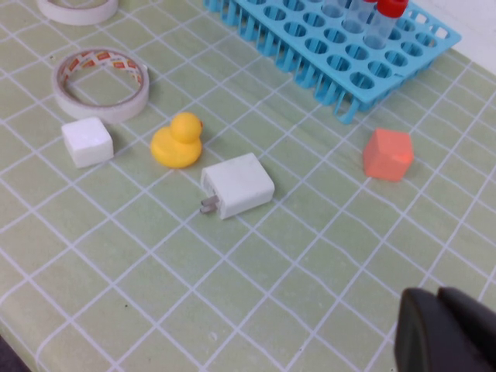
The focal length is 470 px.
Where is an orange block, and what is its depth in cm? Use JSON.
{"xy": [387, 153], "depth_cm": 46.4}
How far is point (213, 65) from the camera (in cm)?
54.3
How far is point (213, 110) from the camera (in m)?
0.503
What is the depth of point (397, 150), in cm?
46.8
